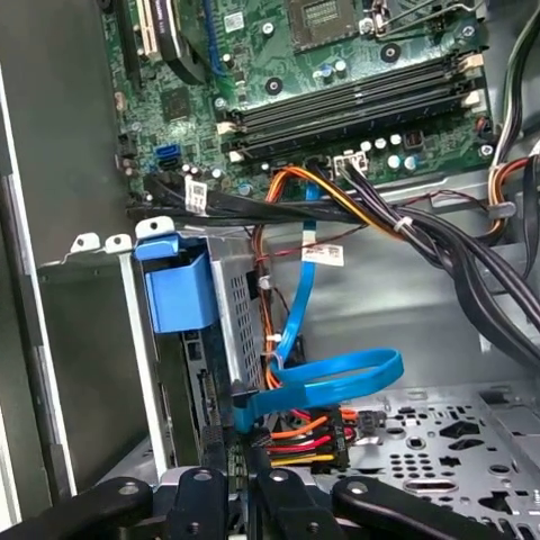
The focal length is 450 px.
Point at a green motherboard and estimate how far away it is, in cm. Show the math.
Pixel: (278, 83)
Edge pixels: (115, 99), (486, 99)
Size in the image = 486 − 115 = 371 px
True size ≈ 24.9 cm
Distance from the camera = focal length × true size ÷ size in the image = 450 × 24.9 ÷ 371 = 30.2 cm
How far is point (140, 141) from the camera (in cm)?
33.8
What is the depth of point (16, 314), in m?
0.192
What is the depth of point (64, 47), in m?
0.274
